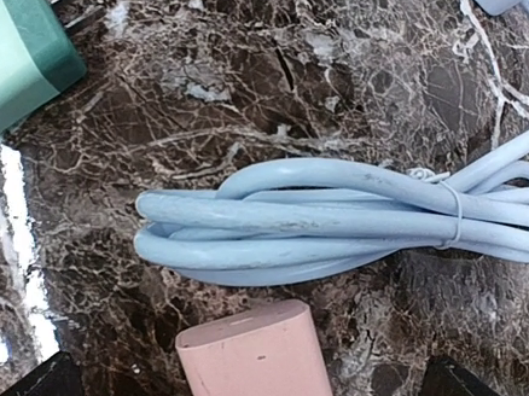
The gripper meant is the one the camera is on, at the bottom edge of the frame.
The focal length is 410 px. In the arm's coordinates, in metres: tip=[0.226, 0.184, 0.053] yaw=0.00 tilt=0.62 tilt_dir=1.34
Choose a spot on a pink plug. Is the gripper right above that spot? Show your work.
Pink plug: at (256, 379)
Where the gripper would land: (244, 365)
Error right in the picture ≈ 0.004 m
Error up in the picture ≈ -0.004 m
Picture right, in the arm's axes = (cos(yaw), sin(yaw)) = (cos(0.00), sin(0.00)) = (1.000, 0.000)
Picture up, in the arm's axes = (-sin(yaw), cos(yaw)) = (0.000, 1.000)
Move = error right · picture right + error up · picture up = 0.004 · (1.000, 0.000) + (-0.004) · (0.000, 1.000) = (0.004, -0.004) m
Goal = tip + move = (0.226, 0.184) + (0.004, -0.004) = (0.230, 0.180) m
Distance to move = √(0.004² + (-0.004)²) = 0.006 m
Lined up (within 0.02 m)? 0.006 < 0.02, so yes
